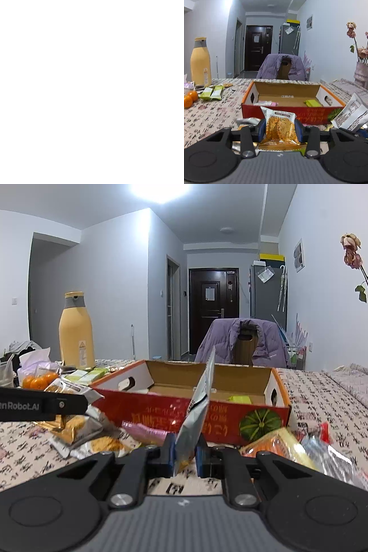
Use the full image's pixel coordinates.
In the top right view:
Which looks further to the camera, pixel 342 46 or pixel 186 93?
pixel 342 46

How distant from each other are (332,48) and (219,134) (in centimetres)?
168.1

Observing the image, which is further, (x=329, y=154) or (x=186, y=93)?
(x=186, y=93)

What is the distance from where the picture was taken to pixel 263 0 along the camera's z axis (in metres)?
2.687

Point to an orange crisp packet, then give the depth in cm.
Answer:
[280,127], 13.5 cm

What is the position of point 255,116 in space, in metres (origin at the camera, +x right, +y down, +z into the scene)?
(-0.059, 0.070, 0.304)

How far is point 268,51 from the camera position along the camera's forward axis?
4720 millimetres

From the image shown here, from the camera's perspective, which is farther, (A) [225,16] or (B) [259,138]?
(A) [225,16]

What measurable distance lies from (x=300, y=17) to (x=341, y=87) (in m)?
3.113

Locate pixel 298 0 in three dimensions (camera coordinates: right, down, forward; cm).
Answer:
(59.9, -262.8, 230.7)

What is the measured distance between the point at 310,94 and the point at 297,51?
9.495 ft

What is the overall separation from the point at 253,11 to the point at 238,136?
5.061 metres

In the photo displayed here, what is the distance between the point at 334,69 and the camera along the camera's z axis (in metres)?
1.337

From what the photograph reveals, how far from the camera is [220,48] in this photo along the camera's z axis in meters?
2.442

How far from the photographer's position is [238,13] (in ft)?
9.328

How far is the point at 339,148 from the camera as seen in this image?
0.055m

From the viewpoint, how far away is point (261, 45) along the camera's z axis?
459.1cm

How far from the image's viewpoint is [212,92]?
46.6 centimetres
